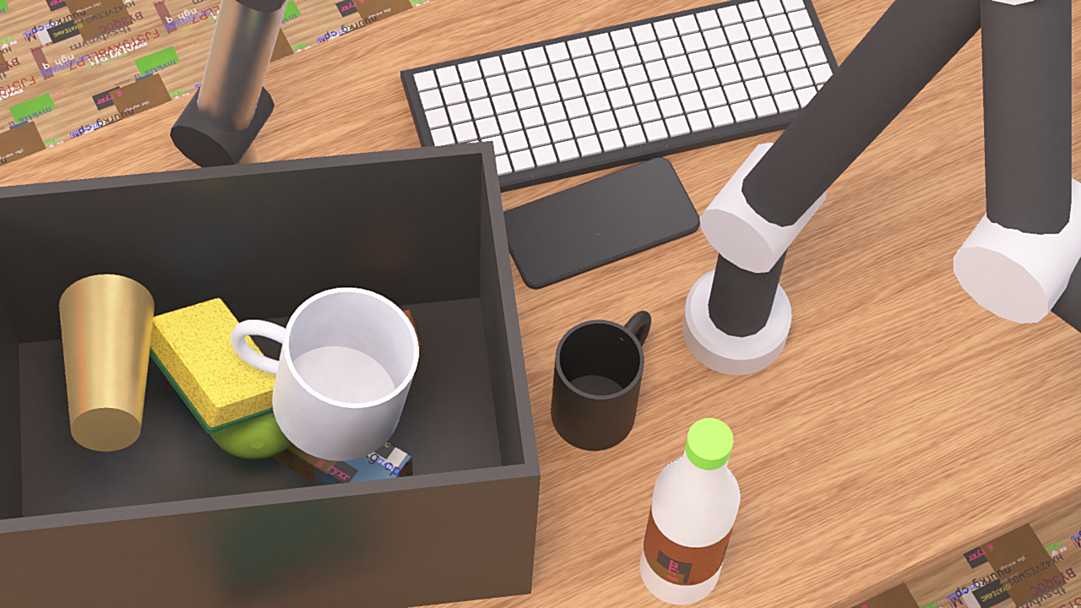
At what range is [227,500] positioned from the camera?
142.0 cm

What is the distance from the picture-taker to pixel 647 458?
5.525 feet

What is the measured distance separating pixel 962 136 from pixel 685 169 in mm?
236

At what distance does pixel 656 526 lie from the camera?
1.54 metres

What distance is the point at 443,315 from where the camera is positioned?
5.686ft

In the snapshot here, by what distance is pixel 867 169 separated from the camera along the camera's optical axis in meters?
1.81

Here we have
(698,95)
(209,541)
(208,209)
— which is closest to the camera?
(209,541)

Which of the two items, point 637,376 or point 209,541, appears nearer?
point 209,541

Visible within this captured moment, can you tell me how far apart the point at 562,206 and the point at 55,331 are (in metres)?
0.41

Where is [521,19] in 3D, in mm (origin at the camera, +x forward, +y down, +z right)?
(1873, -243, -16)

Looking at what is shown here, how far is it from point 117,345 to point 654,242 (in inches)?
18.83

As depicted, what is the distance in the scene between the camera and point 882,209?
1796 millimetres

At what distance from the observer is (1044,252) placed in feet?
4.13

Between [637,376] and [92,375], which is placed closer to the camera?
[92,375]

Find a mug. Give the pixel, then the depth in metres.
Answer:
(600, 372), 1.706 metres

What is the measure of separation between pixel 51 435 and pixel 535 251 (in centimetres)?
40.5

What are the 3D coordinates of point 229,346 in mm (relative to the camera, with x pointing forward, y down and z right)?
(1552, 30, -220)

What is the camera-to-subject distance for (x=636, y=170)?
179.6 centimetres
